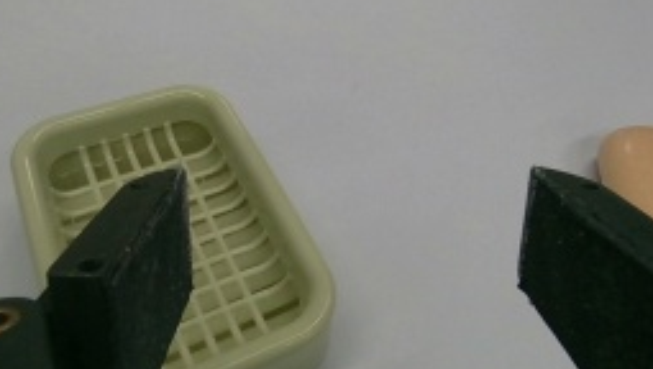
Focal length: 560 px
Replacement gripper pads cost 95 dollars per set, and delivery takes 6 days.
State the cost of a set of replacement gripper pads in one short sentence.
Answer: A set of replacement gripper pads costs 95 dollars.
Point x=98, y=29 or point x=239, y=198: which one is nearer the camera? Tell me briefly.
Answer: Depth-wise, of point x=98, y=29 and point x=239, y=198, the nearer is point x=239, y=198.
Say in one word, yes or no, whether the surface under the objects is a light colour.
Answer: Yes
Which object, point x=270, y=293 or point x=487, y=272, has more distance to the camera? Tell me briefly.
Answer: Between point x=270, y=293 and point x=487, y=272, the one lying at greater depth is point x=487, y=272.
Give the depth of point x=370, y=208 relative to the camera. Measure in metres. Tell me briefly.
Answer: In this image, the depth of point x=370, y=208 is roughly 0.240 metres.
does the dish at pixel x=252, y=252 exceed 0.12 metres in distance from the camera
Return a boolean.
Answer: True
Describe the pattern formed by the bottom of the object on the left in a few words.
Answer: A grid of crossing slats
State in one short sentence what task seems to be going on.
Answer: A gripper with open jaws seems to be moving in over a table to handle one of the objects.
